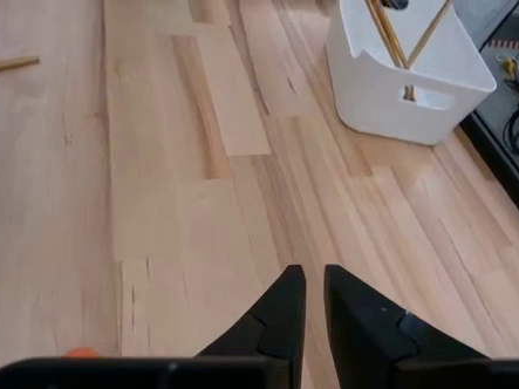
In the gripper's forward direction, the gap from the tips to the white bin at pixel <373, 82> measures 27.3 centimeters.
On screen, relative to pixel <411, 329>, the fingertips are higher.
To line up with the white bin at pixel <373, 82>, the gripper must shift right.
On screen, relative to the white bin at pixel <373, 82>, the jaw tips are lower.
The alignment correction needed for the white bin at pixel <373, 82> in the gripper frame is 7.1 centimeters to the right and 4.6 centimeters up.
